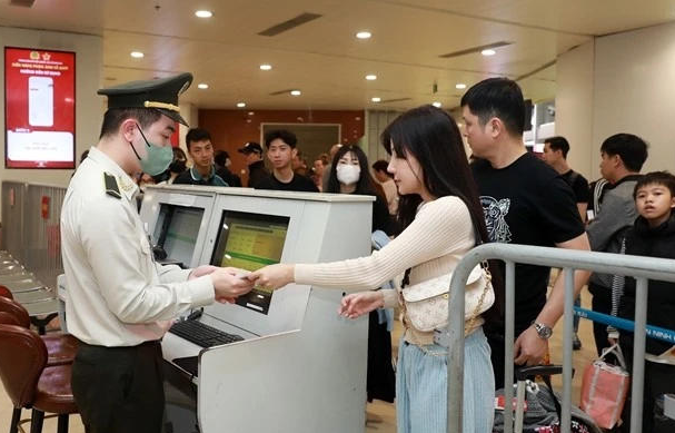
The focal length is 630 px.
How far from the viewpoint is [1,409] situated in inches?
150

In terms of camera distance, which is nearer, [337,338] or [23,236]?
[337,338]

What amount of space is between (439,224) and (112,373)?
1.00 metres

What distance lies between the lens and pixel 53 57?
7.31 m

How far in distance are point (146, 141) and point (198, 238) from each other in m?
0.91

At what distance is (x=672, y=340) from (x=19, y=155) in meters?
6.94

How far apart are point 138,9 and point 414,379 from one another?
5874 millimetres

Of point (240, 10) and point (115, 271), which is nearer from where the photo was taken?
point (115, 271)

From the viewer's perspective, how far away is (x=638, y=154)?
4.03 m

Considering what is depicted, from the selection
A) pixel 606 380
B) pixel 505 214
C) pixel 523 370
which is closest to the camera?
pixel 523 370

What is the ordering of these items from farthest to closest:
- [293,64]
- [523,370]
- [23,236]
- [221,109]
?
[221,109], [293,64], [23,236], [523,370]

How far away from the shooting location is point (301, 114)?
16.7 metres

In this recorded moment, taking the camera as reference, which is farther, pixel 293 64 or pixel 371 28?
pixel 293 64

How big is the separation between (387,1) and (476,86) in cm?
438

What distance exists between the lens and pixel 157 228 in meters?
3.28

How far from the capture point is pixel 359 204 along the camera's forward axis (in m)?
2.28

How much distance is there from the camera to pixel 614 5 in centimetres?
621

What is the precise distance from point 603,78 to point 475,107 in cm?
643

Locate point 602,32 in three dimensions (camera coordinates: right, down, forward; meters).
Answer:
(3.13, -2.17, 7.50)

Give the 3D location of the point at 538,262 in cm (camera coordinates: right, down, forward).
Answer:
(42, 10, 133)

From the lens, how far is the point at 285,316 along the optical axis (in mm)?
2171

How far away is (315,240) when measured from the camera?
7.04 ft

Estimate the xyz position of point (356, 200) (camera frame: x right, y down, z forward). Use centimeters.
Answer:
(7, -6, 225)
